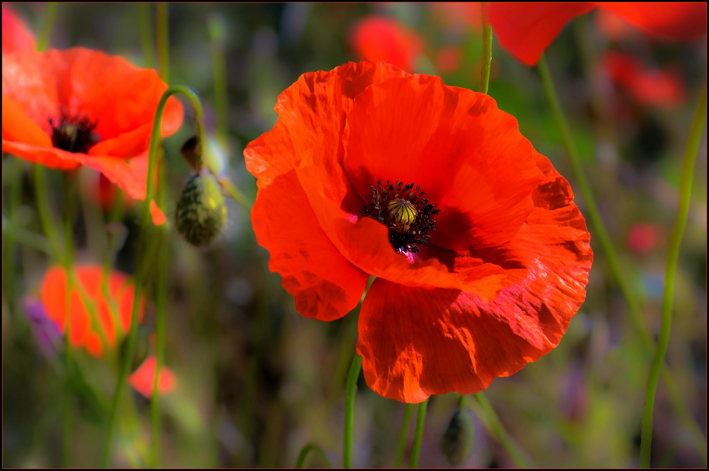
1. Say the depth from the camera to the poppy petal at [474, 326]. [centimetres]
~14.2 cm.
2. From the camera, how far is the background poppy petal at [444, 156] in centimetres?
~15.6 cm.
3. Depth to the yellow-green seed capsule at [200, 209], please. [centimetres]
~16.6 cm.
